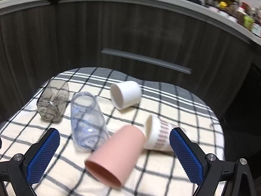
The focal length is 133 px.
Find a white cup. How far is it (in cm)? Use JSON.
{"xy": [125, 95], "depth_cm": 31.0}
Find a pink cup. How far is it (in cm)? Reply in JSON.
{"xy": [115, 156], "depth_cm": 17.6}
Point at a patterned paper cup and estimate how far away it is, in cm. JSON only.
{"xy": [160, 133], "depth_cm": 22.3}
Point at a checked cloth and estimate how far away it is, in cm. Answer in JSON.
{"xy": [74, 190], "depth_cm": 17.4}
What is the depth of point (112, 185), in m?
0.186
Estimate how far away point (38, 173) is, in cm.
6.4
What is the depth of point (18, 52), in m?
0.593
